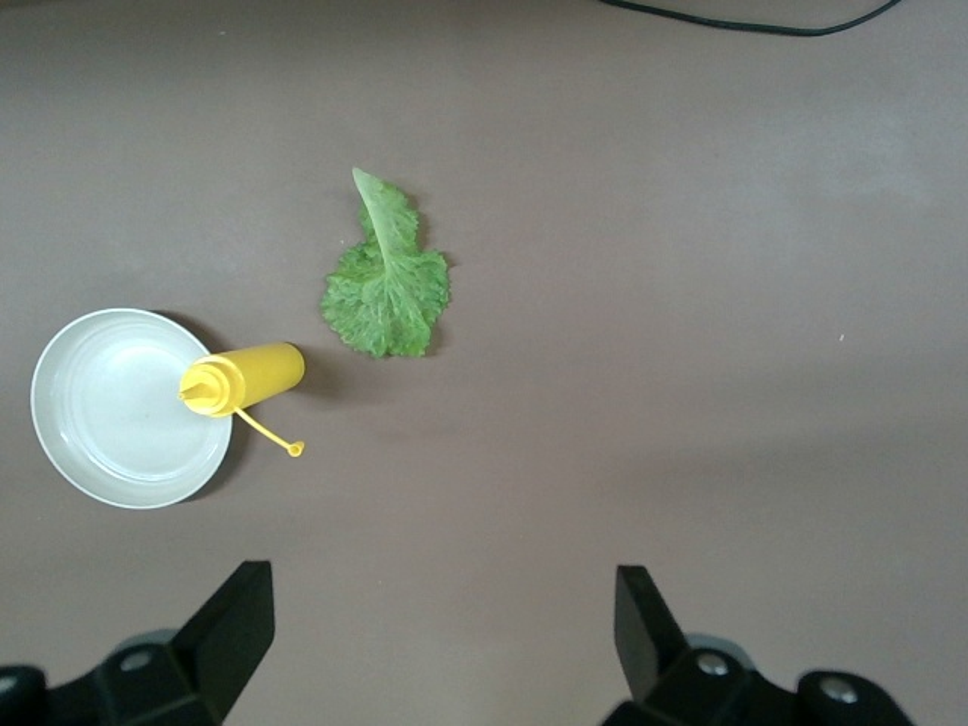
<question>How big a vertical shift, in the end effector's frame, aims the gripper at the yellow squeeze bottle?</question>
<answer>Up: 1.5 cm</answer>
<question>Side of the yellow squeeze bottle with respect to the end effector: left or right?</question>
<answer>Left</answer>
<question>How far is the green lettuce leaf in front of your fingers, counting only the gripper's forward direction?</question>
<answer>Approx. 39.2 cm</answer>
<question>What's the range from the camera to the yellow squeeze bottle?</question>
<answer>Approx. 45.1 cm</answer>
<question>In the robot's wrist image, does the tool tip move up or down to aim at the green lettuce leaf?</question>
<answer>Up</answer>
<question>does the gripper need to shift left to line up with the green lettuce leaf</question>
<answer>Yes</answer>
